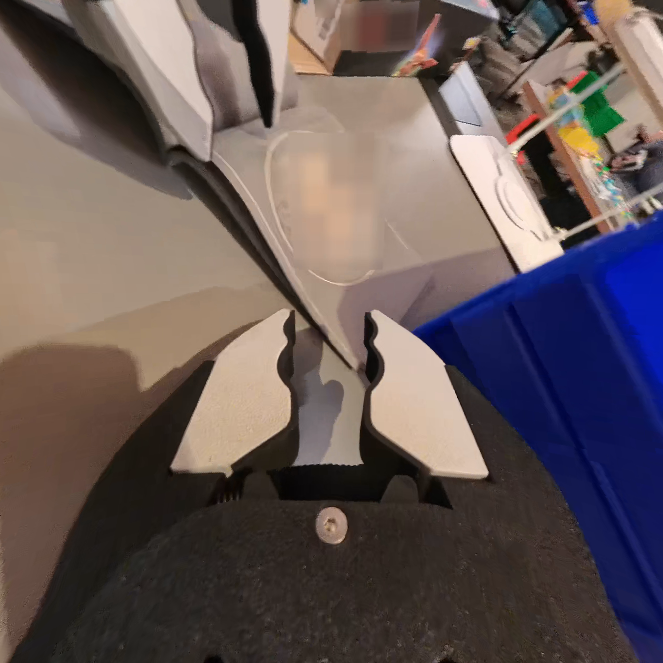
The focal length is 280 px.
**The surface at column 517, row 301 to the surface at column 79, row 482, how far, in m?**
0.188 m

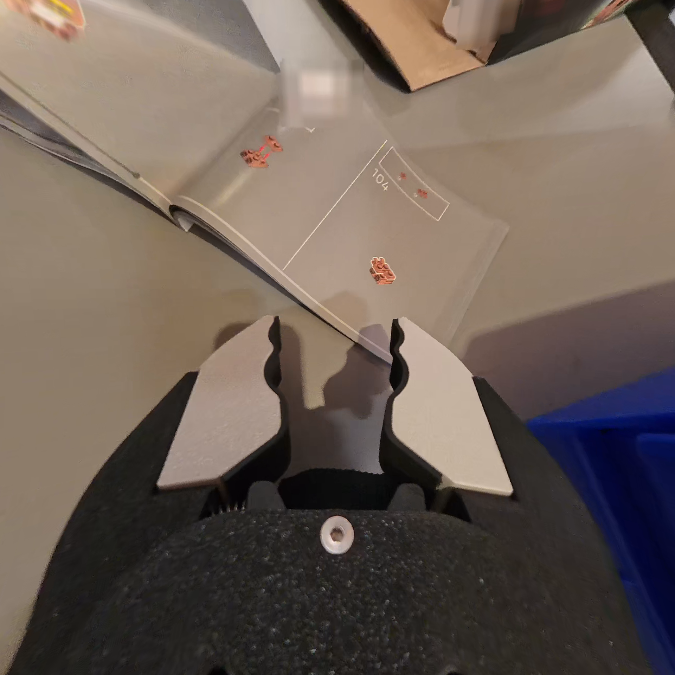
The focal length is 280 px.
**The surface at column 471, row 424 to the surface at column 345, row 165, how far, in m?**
0.176 m

